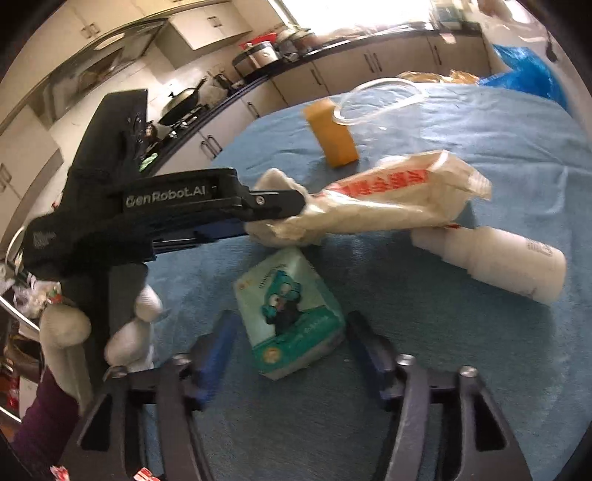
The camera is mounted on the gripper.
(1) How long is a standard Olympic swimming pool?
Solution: An Olympic swimming pool is 50 metres long.
(2) Am I right that the spot at (273, 177) is closer to the camera than the green tissue pack at (292, 315), or not? Return a boolean.
Solution: false
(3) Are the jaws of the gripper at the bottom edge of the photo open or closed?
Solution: The jaws at the bottom edge are open.
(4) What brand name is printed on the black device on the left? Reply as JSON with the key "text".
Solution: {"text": "GenRobot.AI"}
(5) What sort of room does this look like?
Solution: A kitchen
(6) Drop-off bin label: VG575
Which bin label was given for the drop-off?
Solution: VG575
